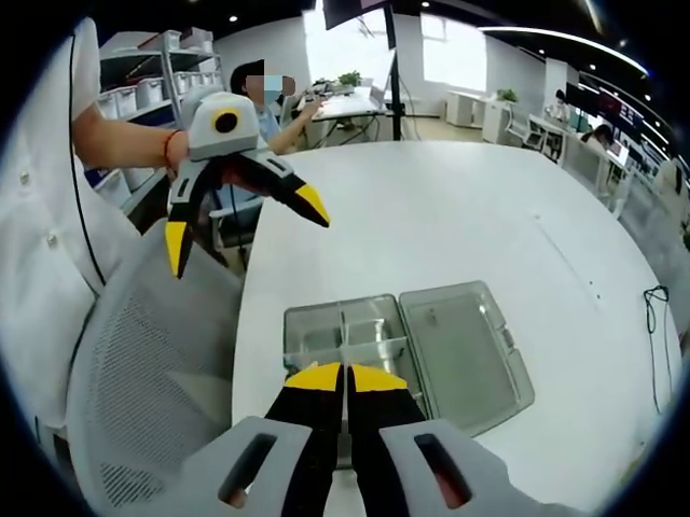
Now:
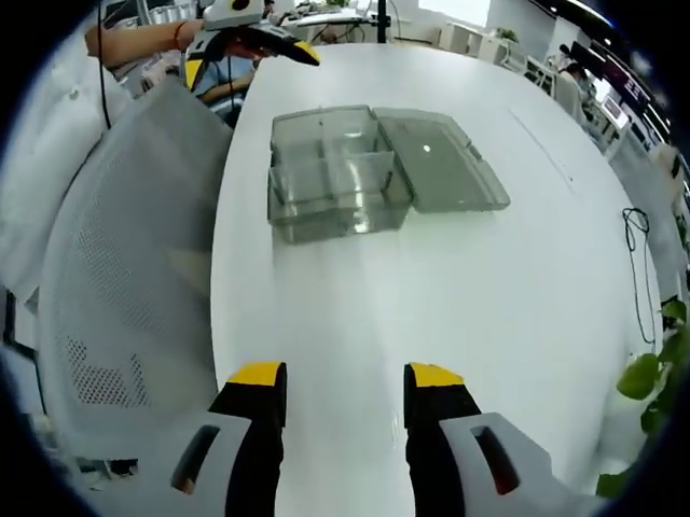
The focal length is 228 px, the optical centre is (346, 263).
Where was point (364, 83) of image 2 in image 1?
[386, 218]
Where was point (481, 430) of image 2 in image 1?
on the gripper
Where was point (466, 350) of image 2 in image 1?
out of view
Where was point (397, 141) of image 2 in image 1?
[424, 345]
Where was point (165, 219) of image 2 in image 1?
[180, 404]
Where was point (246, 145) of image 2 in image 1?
[257, 317]
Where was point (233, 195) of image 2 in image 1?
[247, 388]
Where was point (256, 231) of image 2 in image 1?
hidden
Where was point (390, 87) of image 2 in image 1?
[414, 224]
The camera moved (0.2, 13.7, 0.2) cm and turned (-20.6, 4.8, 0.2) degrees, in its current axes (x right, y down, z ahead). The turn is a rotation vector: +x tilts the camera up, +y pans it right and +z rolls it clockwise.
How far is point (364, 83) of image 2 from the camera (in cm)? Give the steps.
Match in image 1: (386, 218)
Lens distortion: too large to triangulate
Depth ~ 33.9 cm
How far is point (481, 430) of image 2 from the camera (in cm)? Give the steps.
Match in image 1: it moves with the camera, so can't triangulate
Depth ~ 4.8 cm
